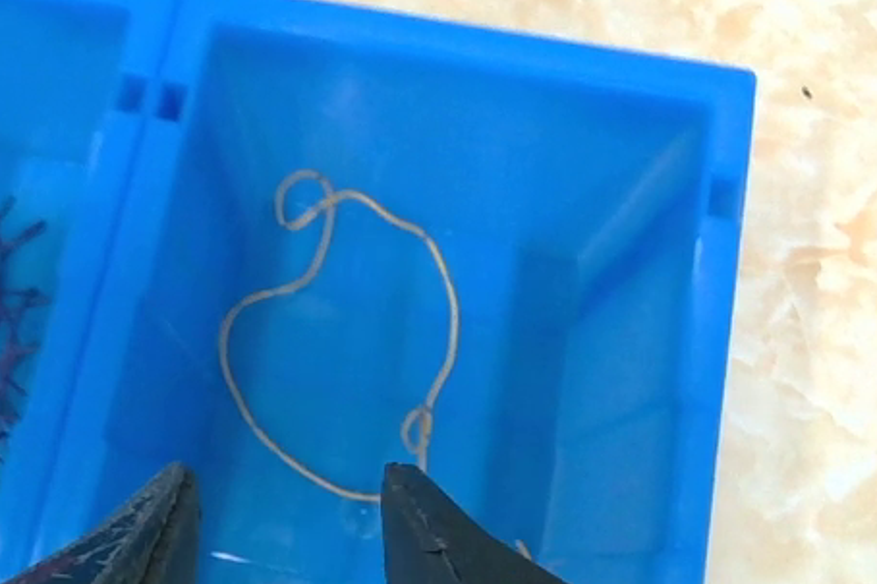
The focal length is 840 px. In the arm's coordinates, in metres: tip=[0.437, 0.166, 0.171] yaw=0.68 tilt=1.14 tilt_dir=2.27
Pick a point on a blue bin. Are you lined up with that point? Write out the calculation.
Blue bin: pixel (551, 149)
Spot straight below the gripper: (310, 531)
Offset right in the picture: about 0.072 m
Offset up in the picture: about 0.105 m
Picture right, in the arm's axes = (cos(yaw), sin(yaw)) = (cos(0.68), sin(0.68)) = (0.778, 0.629)
Picture up, in the arm's axes = (-sin(yaw), cos(yaw)) = (-0.629, 0.778)
Move = offset right * picture right + offset up * picture up = 0.072 * (0.778, 0.629) + 0.105 * (-0.629, 0.778) = (-0.010, 0.127) m
Target = tip + move = (0.437, 0.166) + (-0.010, 0.127) = (0.427, 0.293) m
Length of the move = sqrt((-0.010)^2 + 0.127^2) = 0.127 m
Lined up (within 0.02 m)? 0.127 >= 0.02, so no
